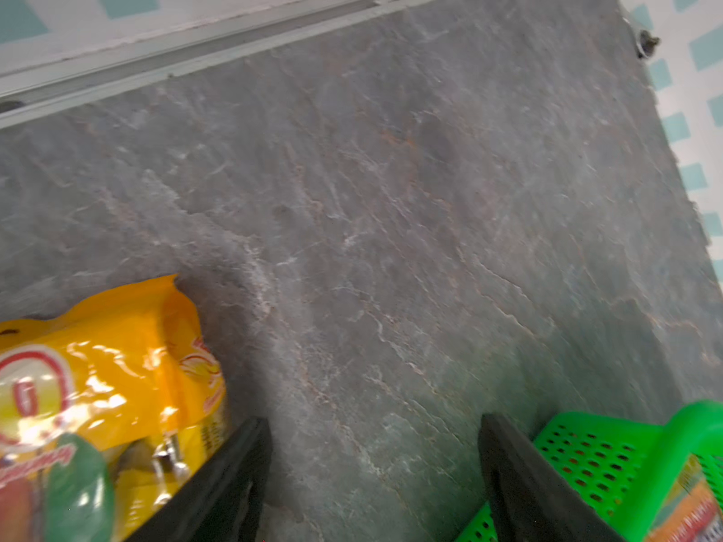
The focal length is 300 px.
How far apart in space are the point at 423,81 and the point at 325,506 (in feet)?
0.920

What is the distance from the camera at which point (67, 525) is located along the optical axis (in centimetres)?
10.6

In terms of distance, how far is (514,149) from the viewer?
0.826 ft

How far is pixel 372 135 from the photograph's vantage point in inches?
8.29

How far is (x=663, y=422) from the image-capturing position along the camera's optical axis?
29.8cm

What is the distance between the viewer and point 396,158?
0.215 metres

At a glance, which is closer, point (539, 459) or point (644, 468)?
point (539, 459)

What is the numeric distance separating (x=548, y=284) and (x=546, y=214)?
5.7 centimetres

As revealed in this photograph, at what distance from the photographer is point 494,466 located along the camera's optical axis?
3.17 inches

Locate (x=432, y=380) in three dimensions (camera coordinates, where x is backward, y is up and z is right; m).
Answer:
(-0.215, -0.072, 0.051)

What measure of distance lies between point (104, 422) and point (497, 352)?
0.762ft

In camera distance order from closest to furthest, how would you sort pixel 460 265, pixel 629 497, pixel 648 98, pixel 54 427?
pixel 54 427 < pixel 629 497 < pixel 460 265 < pixel 648 98

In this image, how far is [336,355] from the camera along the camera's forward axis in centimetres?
19.4

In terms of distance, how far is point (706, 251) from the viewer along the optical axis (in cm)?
34.1

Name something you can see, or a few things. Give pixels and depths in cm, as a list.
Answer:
- basket (701, 436): 15.9 cm

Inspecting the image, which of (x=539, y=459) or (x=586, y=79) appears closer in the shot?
(x=539, y=459)

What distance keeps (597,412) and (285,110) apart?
0.345 metres

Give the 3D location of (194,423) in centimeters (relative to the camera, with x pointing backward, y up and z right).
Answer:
(-11.9, -5.5, -6.3)
